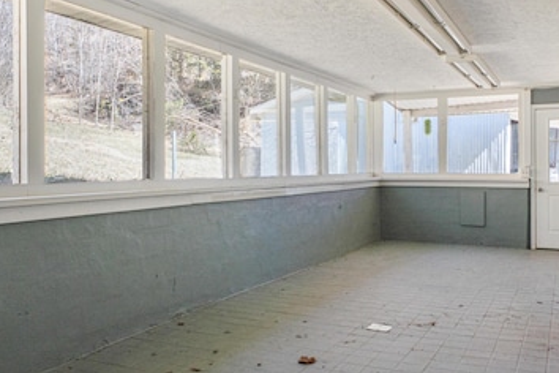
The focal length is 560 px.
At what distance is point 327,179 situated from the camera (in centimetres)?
742

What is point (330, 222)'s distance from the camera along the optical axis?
751cm

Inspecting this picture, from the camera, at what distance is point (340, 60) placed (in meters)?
6.43

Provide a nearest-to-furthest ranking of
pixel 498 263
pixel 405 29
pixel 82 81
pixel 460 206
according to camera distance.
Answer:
pixel 82 81, pixel 405 29, pixel 498 263, pixel 460 206

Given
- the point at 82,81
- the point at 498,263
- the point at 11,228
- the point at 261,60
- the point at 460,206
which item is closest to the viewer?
the point at 11,228

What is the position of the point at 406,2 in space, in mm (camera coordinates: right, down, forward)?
(874, -1271, 3814)

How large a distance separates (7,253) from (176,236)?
1580 millimetres

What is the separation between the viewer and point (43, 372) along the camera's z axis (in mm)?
3423

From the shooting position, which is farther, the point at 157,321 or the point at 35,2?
the point at 157,321

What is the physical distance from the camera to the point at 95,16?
3897 millimetres

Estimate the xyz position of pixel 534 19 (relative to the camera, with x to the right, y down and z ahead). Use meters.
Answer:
(2.12, -1.39, 4.63)

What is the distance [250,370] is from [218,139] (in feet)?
8.19

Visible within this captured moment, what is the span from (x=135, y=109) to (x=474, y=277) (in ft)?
13.6

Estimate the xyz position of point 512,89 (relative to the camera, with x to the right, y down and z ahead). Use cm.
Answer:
(352, -148, 848)

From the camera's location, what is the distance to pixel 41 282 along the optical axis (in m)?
3.42

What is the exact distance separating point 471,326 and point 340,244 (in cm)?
346

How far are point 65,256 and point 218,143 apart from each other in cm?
214

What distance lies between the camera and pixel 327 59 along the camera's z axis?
6323mm

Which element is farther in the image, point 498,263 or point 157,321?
point 498,263

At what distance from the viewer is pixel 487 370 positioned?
347cm

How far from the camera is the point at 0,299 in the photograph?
3.16 metres

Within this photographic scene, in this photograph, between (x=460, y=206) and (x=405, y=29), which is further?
(x=460, y=206)

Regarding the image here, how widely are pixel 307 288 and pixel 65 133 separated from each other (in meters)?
3.00
